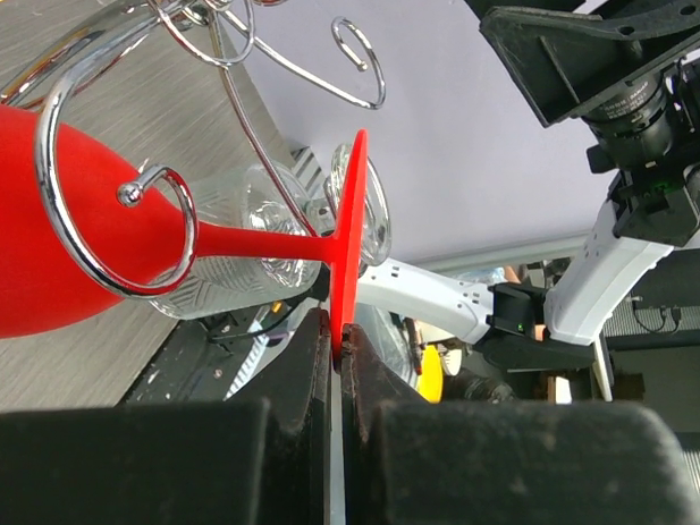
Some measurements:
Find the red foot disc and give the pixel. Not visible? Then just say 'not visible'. (352, 233)
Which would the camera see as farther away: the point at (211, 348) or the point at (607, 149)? the point at (211, 348)
